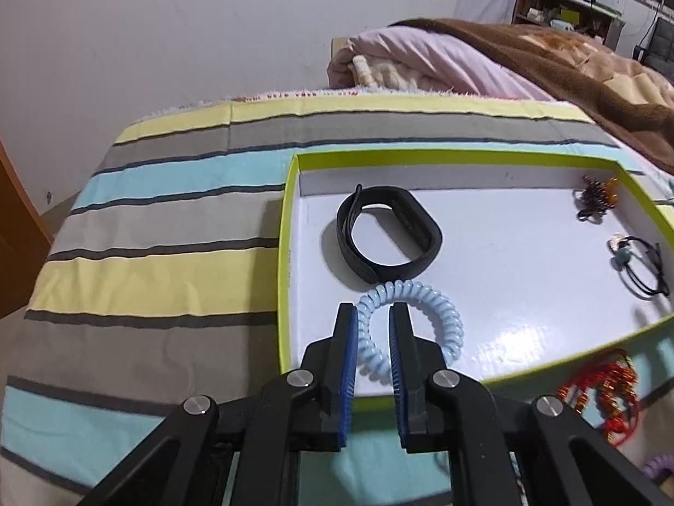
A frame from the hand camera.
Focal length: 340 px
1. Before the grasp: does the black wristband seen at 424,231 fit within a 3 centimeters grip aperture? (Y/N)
N
